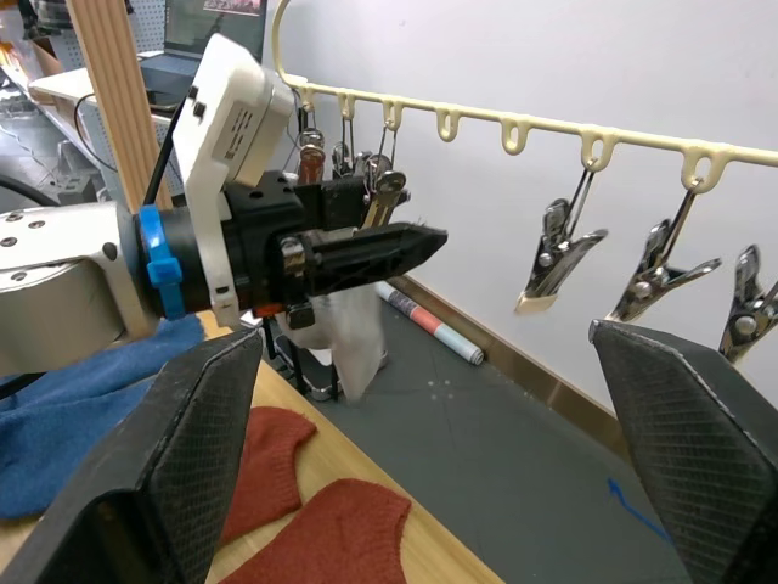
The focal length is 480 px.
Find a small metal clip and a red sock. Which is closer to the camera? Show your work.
Small metal clip: pixel (762, 310), depth ≈ 15.8 cm
Red sock: pixel (265, 495), depth ≈ 32.4 cm
Comparison: 15.8 < 32.4
Answer: small metal clip
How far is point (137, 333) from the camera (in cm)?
19.7
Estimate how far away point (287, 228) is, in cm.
20.4
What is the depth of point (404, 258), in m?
0.231
